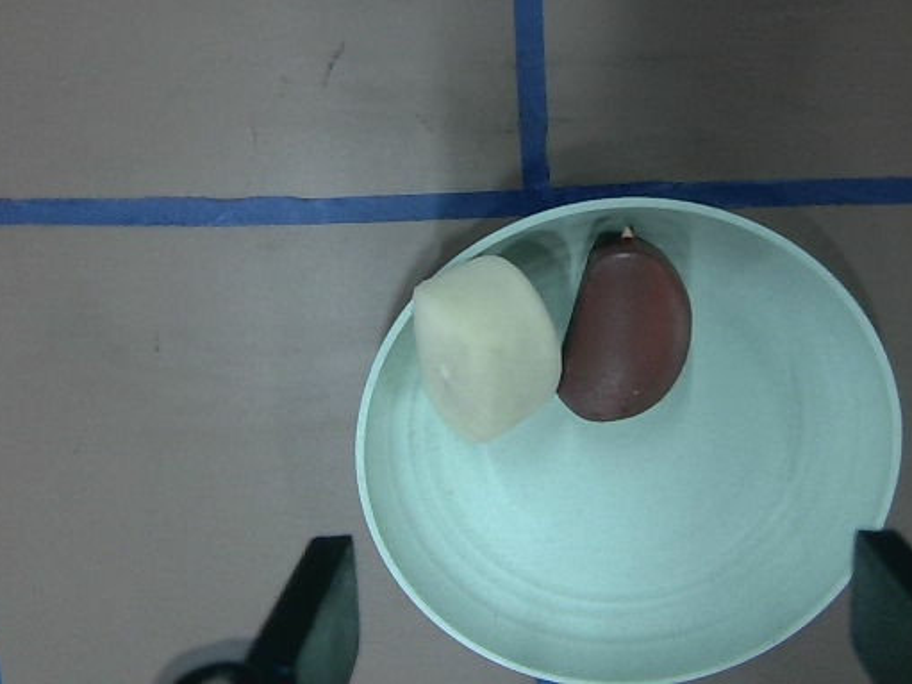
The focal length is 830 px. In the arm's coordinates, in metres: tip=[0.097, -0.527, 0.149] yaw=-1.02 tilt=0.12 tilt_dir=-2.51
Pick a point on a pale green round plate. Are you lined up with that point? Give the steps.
Pale green round plate: pixel (659, 545)
Where the gripper would land: (570, 344)
Error right in the picture ≈ 0.037 m
Error up in the picture ≈ -0.102 m
Picture right, in the arm's axes = (cos(yaw), sin(yaw)) = (cos(-1.02), sin(-1.02)) = (0.523, -0.852)
Picture up, in the arm's axes = (-sin(yaw), cos(yaw)) = (0.852, 0.523)
Move = error right * picture right + error up * picture up = 0.037 * (0.523, -0.852) + (-0.102) * (0.852, 0.523) = (-0.068, -0.085) m
New position = tip + move = (0.097, -0.527) + (-0.068, -0.085) = (0.029, -0.612) m
Distance to move = sqrt((-0.068)^2 + (-0.085)^2) = 0.109 m
Lined up (within 0.02 m)? 0.109 >= 0.02, so no
